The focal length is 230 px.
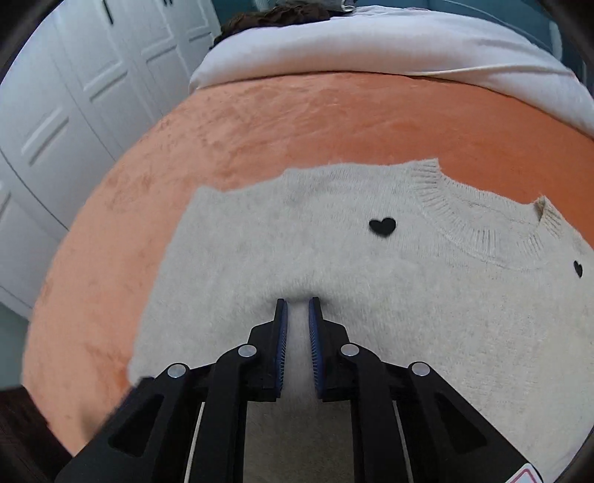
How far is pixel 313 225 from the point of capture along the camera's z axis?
160mm

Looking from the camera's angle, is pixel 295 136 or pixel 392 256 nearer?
pixel 392 256

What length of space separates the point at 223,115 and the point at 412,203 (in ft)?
1.178

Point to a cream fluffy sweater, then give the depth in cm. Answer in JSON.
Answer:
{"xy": [334, 242], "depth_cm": 14.9}

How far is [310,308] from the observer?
0.116m

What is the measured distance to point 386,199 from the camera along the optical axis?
16.0cm

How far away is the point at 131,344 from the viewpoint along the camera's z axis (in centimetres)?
14.1

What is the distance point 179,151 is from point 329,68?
15.40 inches

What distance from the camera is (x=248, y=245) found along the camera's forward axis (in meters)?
0.161

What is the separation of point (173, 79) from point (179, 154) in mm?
1171

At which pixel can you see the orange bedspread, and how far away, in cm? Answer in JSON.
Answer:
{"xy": [260, 123], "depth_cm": 29.6}

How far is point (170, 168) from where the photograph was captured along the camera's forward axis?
0.276 metres

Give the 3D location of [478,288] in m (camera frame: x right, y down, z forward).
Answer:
(0.112, 0.024, 0.109)

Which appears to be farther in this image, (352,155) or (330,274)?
(352,155)

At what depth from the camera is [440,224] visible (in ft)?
0.461

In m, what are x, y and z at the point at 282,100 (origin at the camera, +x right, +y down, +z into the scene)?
(-0.028, -0.254, 0.334)

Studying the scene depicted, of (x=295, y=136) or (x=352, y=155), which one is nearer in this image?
(x=352, y=155)

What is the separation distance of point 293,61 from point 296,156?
1.301ft

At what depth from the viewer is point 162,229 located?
8.22 inches
